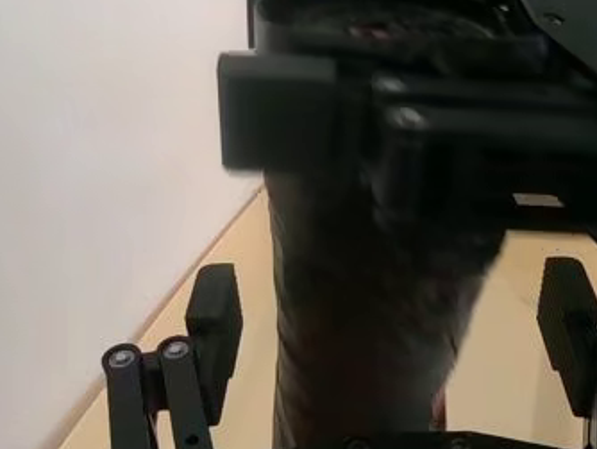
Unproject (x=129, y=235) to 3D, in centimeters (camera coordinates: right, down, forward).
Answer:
(-8.0, 0.5, 34.9)

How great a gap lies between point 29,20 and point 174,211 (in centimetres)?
15.0

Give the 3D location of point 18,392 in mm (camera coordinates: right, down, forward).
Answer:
(-113, 69, 298)

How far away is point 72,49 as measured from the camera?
276 millimetres

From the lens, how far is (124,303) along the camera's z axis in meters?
0.36

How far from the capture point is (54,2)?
260mm

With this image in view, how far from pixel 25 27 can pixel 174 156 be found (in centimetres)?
12.7

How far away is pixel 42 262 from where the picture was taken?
0.29m

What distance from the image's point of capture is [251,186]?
0.47 meters

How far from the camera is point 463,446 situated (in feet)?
0.39

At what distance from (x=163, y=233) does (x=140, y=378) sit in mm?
232

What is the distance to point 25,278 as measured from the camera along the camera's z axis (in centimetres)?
28.5

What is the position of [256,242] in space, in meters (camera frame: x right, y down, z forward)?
(-0.026, 0.012, 0.462)

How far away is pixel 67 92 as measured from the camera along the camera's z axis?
27.9cm

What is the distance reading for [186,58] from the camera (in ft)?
1.16

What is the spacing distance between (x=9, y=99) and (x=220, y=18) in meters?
0.15
